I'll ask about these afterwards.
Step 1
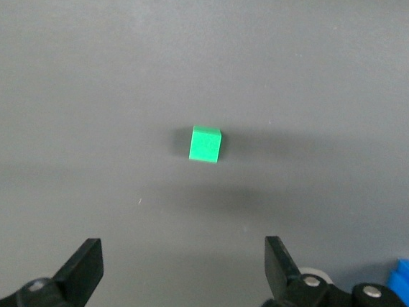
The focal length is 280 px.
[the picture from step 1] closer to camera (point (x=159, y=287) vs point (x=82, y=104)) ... point (x=82, y=104)
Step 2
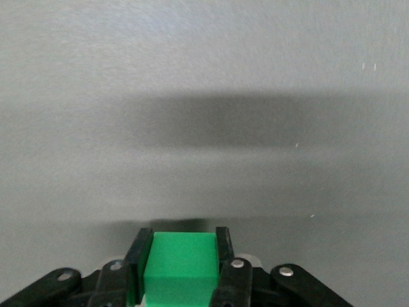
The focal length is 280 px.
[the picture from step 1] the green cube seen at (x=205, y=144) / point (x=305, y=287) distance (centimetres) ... 24.8
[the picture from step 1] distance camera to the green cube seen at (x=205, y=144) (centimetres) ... 34.0
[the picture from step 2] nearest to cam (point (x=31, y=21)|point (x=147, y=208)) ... point (x=31, y=21)
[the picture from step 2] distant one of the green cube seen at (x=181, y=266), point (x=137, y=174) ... point (x=137, y=174)
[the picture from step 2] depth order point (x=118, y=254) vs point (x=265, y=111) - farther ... point (x=118, y=254)
